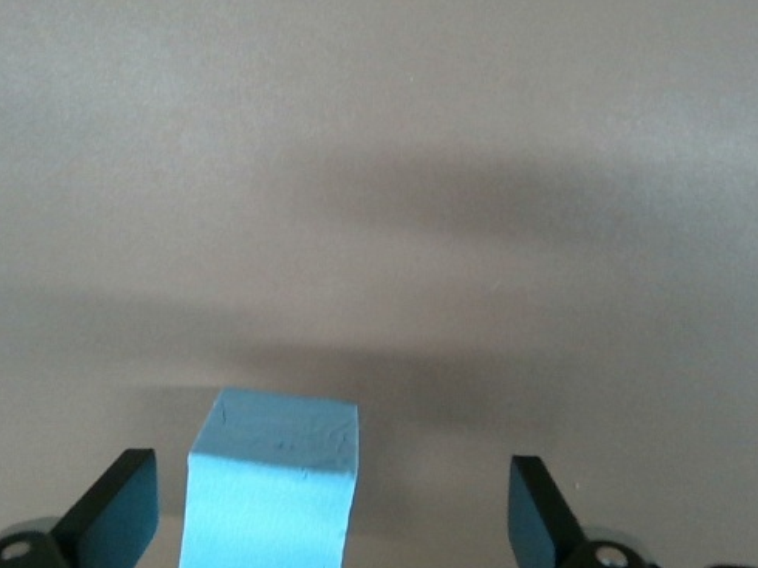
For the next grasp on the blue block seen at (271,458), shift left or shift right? Left.
